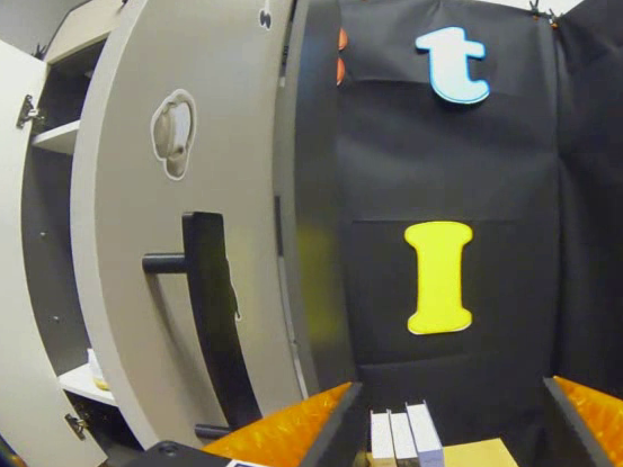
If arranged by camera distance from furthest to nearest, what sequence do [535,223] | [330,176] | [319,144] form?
[535,223] → [330,176] → [319,144]

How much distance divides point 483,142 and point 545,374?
2.445 ft

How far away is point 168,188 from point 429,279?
701 mm

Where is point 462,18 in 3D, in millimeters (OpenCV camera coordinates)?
(372, -721, 806)

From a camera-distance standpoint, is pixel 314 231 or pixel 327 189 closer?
pixel 314 231

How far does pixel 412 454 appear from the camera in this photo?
15.56 inches

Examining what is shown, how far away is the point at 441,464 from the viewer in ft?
1.251

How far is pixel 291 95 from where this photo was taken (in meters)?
0.357

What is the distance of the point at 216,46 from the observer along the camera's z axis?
0.213 meters

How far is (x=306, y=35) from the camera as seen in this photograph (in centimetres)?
37.6

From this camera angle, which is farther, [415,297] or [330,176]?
[415,297]

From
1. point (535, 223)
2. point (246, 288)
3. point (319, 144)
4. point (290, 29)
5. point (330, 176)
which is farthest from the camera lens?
point (535, 223)

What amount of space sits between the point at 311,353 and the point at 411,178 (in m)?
0.564

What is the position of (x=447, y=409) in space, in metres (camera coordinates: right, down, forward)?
(0.303, 0.514, 0.766)

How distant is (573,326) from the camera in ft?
2.266

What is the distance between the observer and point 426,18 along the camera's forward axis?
0.815 metres

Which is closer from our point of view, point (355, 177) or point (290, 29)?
point (290, 29)

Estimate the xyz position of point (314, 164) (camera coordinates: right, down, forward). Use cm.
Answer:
(0.2, -9.7, 44.8)

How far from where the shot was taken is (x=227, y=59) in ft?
0.764

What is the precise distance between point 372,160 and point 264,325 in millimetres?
591

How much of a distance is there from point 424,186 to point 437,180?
37mm

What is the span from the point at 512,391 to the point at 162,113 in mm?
1003

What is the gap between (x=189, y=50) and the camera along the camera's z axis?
0.594ft
